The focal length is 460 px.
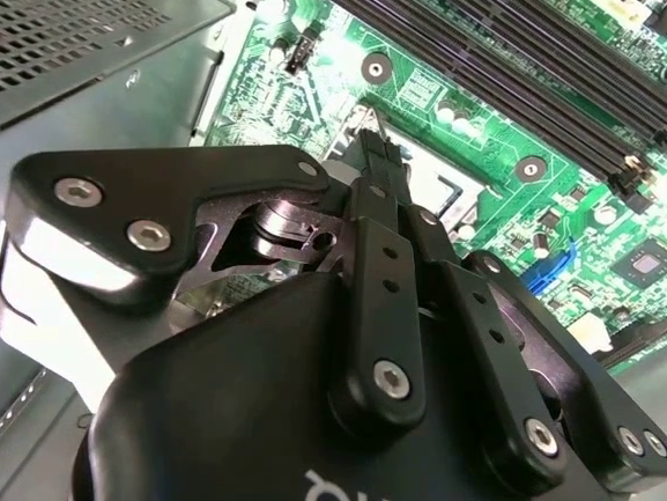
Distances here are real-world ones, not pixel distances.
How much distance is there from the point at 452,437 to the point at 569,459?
2.6 cm

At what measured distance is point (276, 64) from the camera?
7.14 inches

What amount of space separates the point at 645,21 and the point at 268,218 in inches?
5.40

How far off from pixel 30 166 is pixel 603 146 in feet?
0.593

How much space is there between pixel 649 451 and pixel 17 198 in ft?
0.410

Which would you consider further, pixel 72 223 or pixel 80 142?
pixel 80 142

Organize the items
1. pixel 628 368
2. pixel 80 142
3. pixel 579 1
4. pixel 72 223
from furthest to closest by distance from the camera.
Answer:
pixel 628 368 → pixel 579 1 → pixel 80 142 → pixel 72 223

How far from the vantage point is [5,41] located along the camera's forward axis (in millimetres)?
101

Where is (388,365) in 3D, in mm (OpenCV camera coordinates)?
(9, 18, 73)

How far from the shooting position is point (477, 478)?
0.234 feet

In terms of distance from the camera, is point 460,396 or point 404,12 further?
point 404,12

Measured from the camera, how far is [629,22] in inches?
5.85

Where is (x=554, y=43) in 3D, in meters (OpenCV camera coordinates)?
(0.075, -0.070, 0.154)

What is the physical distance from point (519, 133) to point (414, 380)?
0.458 feet

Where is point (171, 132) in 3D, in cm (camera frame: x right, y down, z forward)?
(-6.8, -4.9, 19.1)

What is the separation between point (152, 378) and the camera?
0.060 metres

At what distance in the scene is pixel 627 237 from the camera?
7.76 inches

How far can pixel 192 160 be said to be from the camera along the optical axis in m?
0.099

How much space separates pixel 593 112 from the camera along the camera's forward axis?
168 millimetres

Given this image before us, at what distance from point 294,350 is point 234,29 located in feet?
0.507

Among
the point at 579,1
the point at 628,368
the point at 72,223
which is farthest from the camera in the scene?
the point at 628,368

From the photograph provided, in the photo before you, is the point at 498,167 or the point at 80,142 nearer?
the point at 80,142

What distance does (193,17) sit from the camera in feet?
0.513
